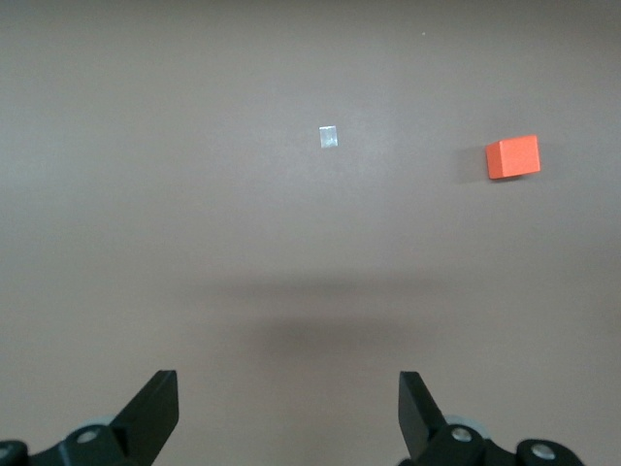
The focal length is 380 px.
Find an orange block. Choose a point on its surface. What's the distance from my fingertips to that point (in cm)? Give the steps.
Where the fingertips would meet: pixel (290, 379), depth ≈ 16.4 cm
Orange block: pixel (511, 157), depth ≈ 50.1 cm
Ahead = object depth − fingertip depth = 50.1 − 16.4 = 33.7 cm
Right of the fingertips ≈ 27.6 cm
Down from the fingertips ≈ -16.9 cm
Total distance = √(ahead² + right² + down²) = √(33.7² + 27.6² + (-16.9)²) = 46.7 cm
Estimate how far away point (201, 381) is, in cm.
59.7
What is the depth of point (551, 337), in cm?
56.2
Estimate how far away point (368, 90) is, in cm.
54.4
